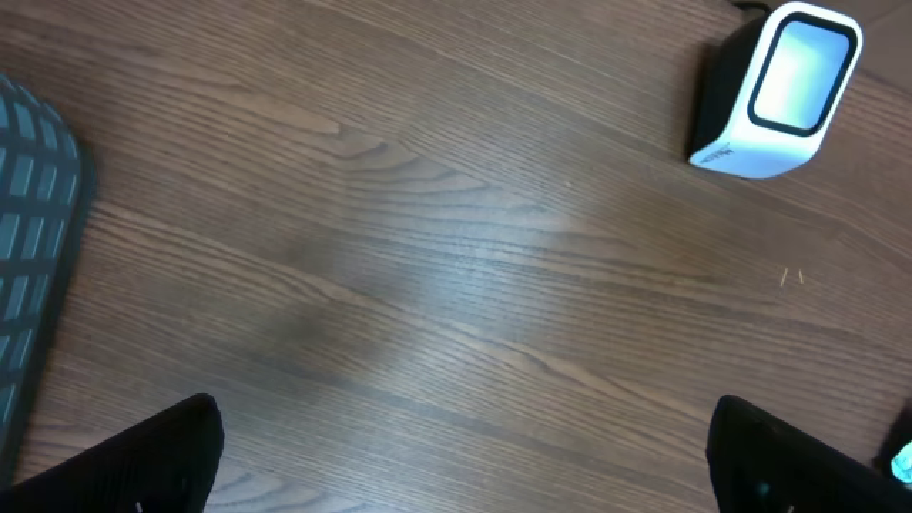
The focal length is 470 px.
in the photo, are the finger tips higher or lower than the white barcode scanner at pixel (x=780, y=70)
lower
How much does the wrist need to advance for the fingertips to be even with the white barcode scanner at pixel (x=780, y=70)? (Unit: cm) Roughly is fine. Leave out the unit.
32
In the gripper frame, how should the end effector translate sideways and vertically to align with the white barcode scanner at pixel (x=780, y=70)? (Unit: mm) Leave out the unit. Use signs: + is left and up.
(-254, 46)
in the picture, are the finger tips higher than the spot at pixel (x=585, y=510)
yes
